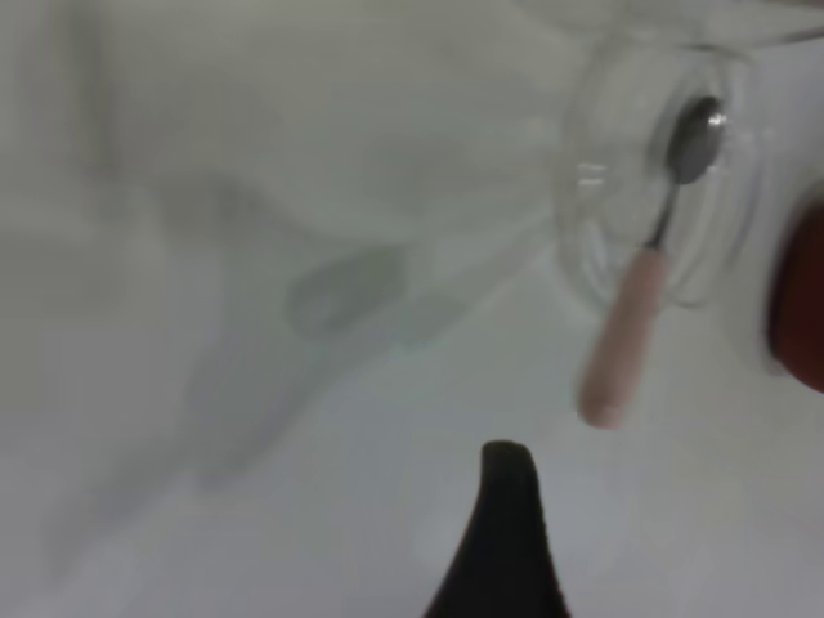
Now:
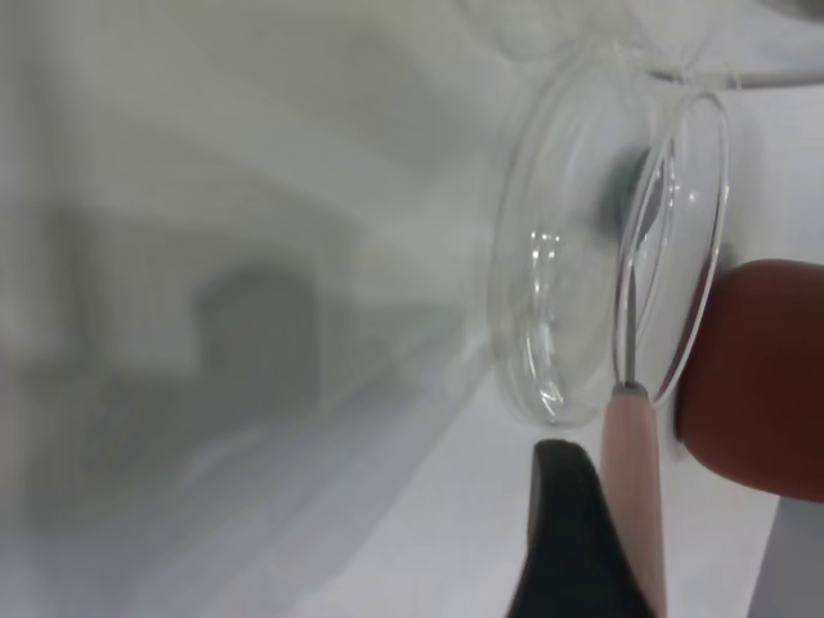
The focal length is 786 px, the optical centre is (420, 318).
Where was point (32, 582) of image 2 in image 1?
[259, 375]
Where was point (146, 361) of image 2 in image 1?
[318, 252]
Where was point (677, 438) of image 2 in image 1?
[774, 356]
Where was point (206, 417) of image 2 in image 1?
[354, 292]
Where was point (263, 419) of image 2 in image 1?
[390, 297]
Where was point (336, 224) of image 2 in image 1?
[436, 170]
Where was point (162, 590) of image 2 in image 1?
[330, 397]
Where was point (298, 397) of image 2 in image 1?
[412, 285]
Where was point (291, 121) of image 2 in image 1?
[404, 103]
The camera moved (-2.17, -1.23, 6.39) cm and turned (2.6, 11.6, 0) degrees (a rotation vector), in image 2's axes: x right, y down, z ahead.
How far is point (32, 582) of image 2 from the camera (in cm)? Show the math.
In image 1: (259, 375)
Lens distortion: small
With the camera's turn undone = (259, 375) rotated by (-2.6, -11.6, 0) degrees = (82, 416)
Shift in y = 416 - 582 = -166 px
Pixels from centre = 416 - 318 = 98 px
Depth = (focal length · move down - pixels from centre · move ahead) / shift = (786 · (-1.23) - 98 · 6.39) / (-166) = (-966.78 - 626.22) / (-166) = -1593 / (-166) = 9.6 cm
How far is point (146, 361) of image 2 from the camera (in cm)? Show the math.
In image 1: (318, 252)
Lens distortion: small
With the camera's turn undone = (318, 252) rotated by (-2.6, -11.6, 0) degrees = (150, 286)
Shift in y = 286 - 361 = -75 px
Pixels from centre = 286 - 318 = -32 px
Depth = (focal length · move down - pixels from centre · move ahead) / shift = (786 · (-1.23) - (-32) · 6.39) / (-75) = (-966.78 - (-204.48)) / (-75) = -762.3 / (-75) = 10.2 cm
